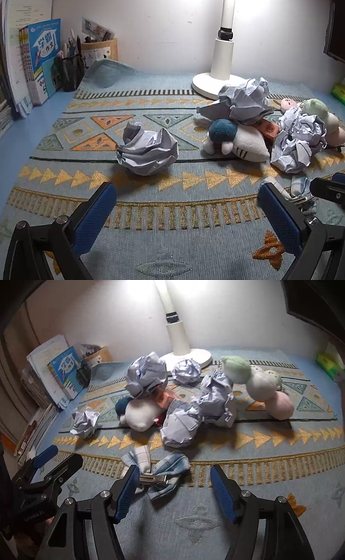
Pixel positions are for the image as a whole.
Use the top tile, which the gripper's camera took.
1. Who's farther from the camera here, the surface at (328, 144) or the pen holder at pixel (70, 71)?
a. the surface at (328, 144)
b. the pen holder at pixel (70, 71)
b
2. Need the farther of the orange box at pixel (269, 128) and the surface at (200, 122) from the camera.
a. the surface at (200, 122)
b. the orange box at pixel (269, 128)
a
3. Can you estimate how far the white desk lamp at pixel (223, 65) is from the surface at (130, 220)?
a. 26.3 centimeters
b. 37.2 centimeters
b
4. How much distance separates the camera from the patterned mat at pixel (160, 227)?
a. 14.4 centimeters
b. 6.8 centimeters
a
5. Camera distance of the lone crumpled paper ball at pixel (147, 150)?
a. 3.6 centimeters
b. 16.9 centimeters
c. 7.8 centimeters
b
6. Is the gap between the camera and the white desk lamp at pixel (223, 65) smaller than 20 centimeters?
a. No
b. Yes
a
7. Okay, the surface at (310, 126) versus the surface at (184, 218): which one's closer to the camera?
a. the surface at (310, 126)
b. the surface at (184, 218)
b
